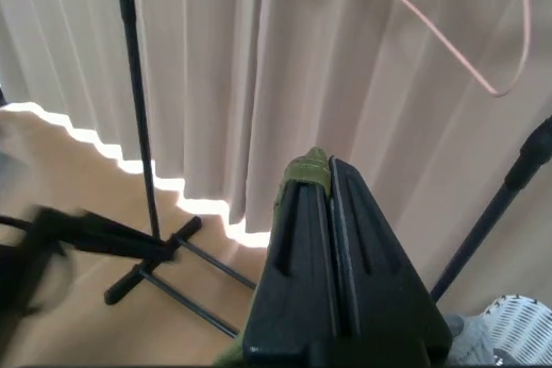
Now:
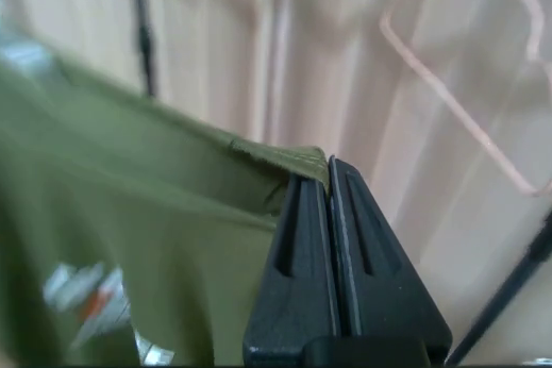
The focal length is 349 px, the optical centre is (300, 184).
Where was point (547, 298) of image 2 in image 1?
[515, 246]
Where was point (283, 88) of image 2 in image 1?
[268, 39]
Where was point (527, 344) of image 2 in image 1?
[494, 290]
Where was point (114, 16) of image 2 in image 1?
out of view
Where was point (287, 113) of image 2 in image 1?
[272, 65]
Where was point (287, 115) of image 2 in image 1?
[272, 68]
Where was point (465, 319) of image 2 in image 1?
[439, 270]
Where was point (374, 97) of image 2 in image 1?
[360, 48]
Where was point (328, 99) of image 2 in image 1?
[313, 50]
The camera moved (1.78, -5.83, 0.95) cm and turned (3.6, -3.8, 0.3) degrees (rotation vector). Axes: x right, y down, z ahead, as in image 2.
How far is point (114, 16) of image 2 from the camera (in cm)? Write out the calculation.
In image 1: out of view, so can't triangulate
Estimated depth ≈ 89.1 cm
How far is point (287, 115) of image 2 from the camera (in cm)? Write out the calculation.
In image 1: (272, 68)
Lens distortion: small
Corrected for the turn = (272, 68) rotated by (-3.6, 3.8, -0.3) degrees = (295, 92)
Parallax in y = 92 - 115 = -23 px
Pixels from centre = 92 - 184 = -92 px
Depth = (focal length · move down - pixels from centre · move ahead) / parallax = (349 · (-5.83) - (-92) · 0.95) / (-23) = (-2034.67 - (-87.4)) / (-23) = -1947.27 / (-23) = 84.7 cm
